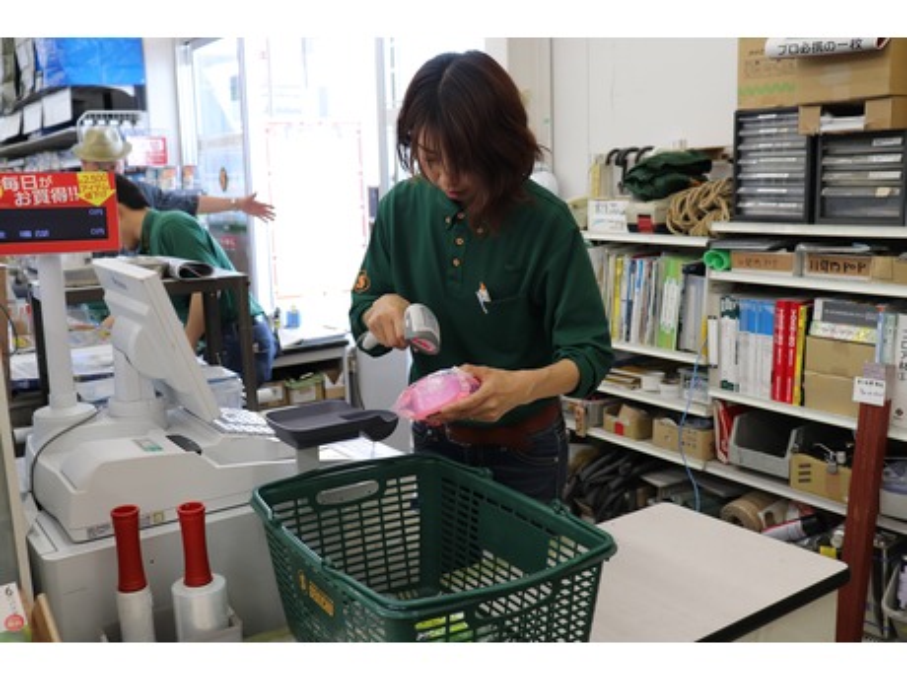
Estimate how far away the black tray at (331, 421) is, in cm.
135.6
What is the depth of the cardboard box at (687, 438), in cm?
299.2
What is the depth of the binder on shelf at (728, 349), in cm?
282.4
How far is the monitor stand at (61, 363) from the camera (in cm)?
134.2
